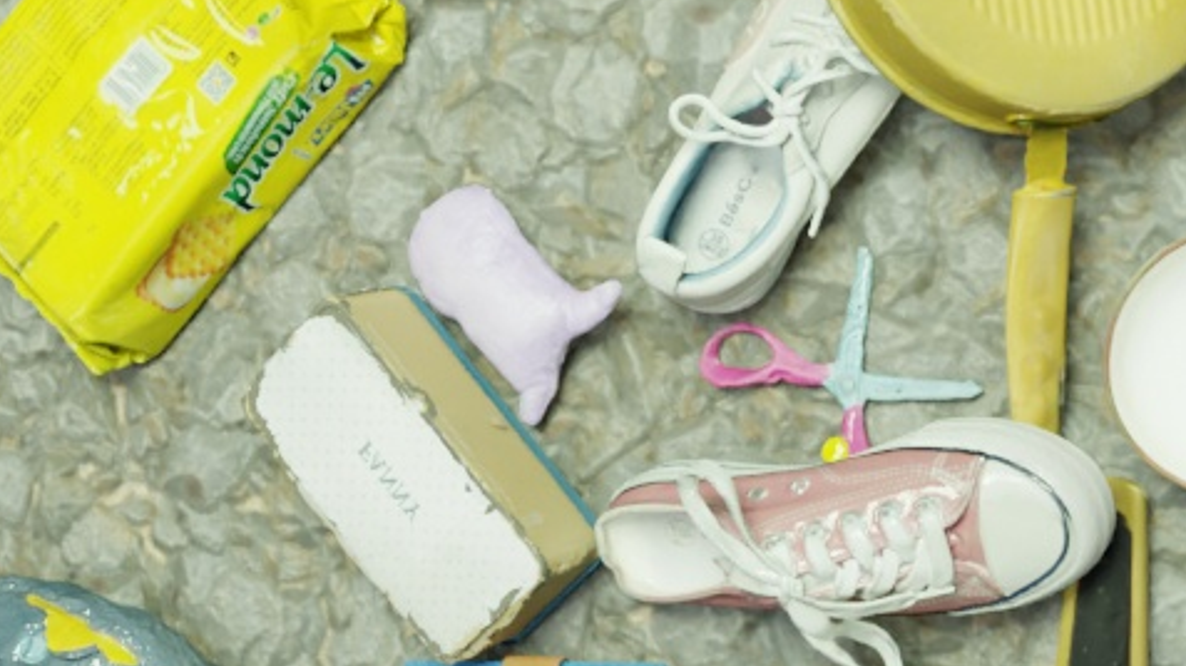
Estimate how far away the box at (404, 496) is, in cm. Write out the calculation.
Endpoints: (307, 318), (535, 622)
True size ≈ 17.6 cm
Apparent size = √((535 − 307)² + (622 − 318)²) = 380 px
Focal length ≈ 2280 px
Distance = focal length × true size / apparent size = 2280 × 17.6 / 380 = 105.6 cm
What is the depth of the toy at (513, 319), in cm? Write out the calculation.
Endpoints: (424, 209), (591, 331)
True size ≈ 9.6 cm
Apparent size = √((591 − 424)² + (331 − 209)²) = 207 px
Distance = focal length × true size / apparent size = 2280 × 9.6 / 207 = 105.7 cm
